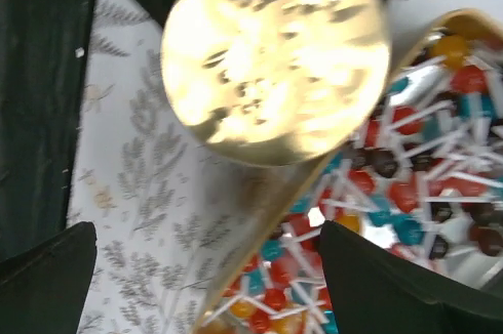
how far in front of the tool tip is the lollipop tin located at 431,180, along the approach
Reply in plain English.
The fingertips would draw level with the lollipop tin located at 431,180 after a forward move of 4.2 centimetres.
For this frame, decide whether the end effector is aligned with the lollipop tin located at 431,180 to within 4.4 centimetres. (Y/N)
N
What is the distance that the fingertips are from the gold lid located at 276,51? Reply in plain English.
Measured at the fingertips, my distance to the gold lid located at 276,51 is 7.0 centimetres.
